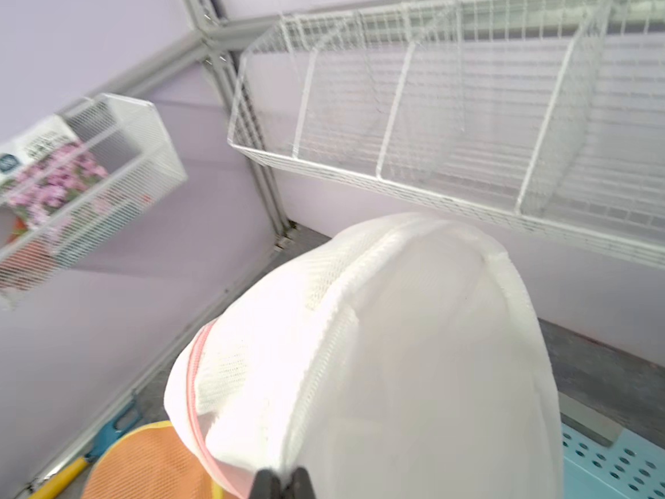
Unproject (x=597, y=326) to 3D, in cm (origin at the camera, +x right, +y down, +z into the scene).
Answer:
(30.8, 8.8, 50.8)

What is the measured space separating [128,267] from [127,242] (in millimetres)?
44

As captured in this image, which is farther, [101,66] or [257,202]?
[257,202]

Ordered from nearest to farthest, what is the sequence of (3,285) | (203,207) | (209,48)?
(3,285)
(209,48)
(203,207)

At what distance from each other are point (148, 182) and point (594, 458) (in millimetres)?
561

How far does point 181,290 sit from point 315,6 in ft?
1.636

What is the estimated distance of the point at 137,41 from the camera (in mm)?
568

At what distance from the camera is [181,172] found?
1.645ft

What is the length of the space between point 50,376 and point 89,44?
1.581 feet

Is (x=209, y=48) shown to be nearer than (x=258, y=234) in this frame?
Yes

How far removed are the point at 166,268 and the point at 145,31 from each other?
361 mm

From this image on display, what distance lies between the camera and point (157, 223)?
0.646 metres

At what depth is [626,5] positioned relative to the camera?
304 mm

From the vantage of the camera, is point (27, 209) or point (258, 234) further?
point (258, 234)

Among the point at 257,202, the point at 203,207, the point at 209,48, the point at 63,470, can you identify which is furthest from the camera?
the point at 257,202

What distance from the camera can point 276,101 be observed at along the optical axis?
2.130 feet

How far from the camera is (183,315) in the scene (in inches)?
28.95

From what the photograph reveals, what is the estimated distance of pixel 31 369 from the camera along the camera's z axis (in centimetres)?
53.7

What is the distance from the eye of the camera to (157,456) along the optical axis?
39.3 cm

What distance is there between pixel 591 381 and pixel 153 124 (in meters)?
0.606

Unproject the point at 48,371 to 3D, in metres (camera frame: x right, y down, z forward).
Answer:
(-0.464, 0.185, 0.557)

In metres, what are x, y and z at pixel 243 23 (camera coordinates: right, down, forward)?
(-0.138, -0.314, 0.584)

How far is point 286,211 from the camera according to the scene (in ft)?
2.776
